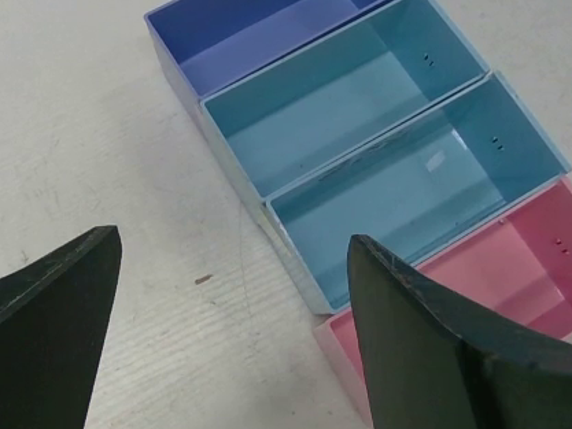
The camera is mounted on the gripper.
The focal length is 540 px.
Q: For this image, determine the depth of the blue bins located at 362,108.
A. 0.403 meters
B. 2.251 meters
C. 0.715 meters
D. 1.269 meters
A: A. 0.403 meters
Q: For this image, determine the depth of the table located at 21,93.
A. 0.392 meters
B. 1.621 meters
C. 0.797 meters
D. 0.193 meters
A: A. 0.392 meters
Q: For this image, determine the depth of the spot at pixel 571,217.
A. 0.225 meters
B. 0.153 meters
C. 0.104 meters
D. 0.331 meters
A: D. 0.331 meters
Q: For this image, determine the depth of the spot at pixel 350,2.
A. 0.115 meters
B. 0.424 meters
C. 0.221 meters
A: B. 0.424 meters
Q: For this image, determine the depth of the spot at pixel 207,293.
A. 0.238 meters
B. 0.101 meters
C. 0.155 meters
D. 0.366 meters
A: D. 0.366 meters
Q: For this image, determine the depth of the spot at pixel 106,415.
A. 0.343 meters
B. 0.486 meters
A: A. 0.343 meters
